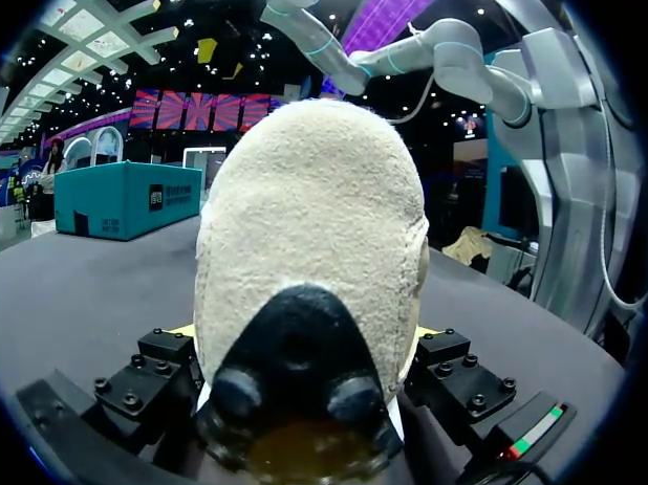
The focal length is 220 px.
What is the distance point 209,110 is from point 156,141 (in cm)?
149.6

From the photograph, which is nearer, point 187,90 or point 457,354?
point 457,354

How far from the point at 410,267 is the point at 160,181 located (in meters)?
0.50

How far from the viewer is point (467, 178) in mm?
3644

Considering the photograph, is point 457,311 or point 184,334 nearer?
point 184,334

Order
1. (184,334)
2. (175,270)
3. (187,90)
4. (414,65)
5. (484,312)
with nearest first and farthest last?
(184,334) < (484,312) < (175,270) < (414,65) < (187,90)

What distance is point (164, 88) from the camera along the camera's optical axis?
3.25 m

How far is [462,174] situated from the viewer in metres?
3.72

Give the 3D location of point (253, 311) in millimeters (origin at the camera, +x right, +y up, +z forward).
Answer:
(-16, -15, 46)

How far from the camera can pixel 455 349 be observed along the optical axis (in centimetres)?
6.6

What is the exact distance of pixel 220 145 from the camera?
4.50m

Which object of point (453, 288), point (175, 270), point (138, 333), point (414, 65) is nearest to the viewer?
point (138, 333)

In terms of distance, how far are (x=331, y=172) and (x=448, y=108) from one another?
18.137 ft

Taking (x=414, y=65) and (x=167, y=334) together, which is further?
(x=414, y=65)

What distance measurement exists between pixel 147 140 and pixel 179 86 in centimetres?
153.6

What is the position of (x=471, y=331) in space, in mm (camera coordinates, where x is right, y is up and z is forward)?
(132, -79, 154)

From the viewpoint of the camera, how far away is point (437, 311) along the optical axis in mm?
191

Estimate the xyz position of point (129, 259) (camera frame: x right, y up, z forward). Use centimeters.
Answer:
(-26.1, -2.3, 21.3)

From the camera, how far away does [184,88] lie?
3.51m

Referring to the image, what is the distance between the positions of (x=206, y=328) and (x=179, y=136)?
18.977 feet

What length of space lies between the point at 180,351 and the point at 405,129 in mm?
6172

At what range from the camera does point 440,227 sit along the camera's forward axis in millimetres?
4284

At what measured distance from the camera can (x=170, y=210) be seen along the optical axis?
1.391 ft
